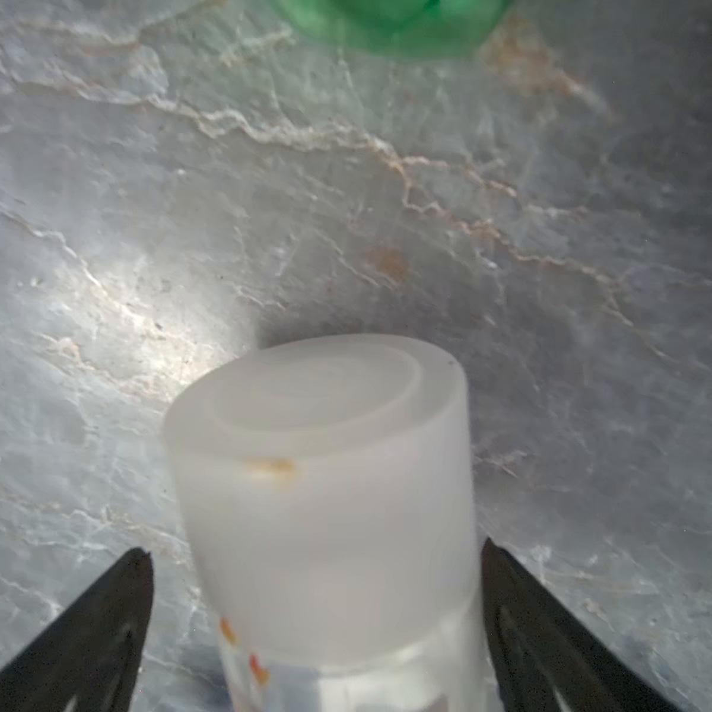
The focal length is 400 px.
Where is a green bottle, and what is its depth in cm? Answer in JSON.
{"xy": [413, 28], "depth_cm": 8.6}
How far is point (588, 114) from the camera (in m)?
0.087
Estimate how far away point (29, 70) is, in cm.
9.4
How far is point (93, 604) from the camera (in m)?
0.075
